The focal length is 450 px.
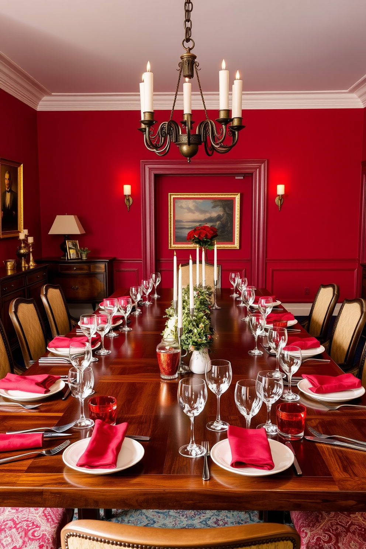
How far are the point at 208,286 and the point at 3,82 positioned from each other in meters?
3.76

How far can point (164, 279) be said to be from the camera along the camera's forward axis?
6.77 meters

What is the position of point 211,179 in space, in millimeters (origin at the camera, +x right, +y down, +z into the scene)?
(429, -1413, 6617)

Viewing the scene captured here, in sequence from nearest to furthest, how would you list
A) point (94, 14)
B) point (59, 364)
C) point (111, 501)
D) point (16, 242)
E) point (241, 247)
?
1. point (111, 501)
2. point (59, 364)
3. point (94, 14)
4. point (16, 242)
5. point (241, 247)

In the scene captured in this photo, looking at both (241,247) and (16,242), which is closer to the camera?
(16,242)

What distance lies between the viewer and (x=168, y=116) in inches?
249

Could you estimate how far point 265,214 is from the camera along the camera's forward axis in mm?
6434

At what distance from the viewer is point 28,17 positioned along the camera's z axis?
3.84 meters

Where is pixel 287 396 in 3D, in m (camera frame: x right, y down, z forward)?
(0.41, 0.48, 1.76)

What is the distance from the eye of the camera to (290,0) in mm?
3594

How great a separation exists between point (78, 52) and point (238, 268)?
11.8ft

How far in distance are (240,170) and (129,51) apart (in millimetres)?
2365

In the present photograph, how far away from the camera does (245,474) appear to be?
1.21 m

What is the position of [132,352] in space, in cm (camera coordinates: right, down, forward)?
(-27, 41, 237)

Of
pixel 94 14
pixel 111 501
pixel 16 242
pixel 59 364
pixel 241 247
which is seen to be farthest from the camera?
pixel 241 247

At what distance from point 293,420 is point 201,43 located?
4.07 m

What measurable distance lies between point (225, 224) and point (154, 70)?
2.40 metres

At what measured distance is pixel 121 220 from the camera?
6.50 metres

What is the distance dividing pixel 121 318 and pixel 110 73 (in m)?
3.49

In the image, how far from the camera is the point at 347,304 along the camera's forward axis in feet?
9.91

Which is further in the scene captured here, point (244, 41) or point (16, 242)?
point (16, 242)

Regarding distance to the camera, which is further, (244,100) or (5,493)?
(244,100)

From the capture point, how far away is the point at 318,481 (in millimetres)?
1197
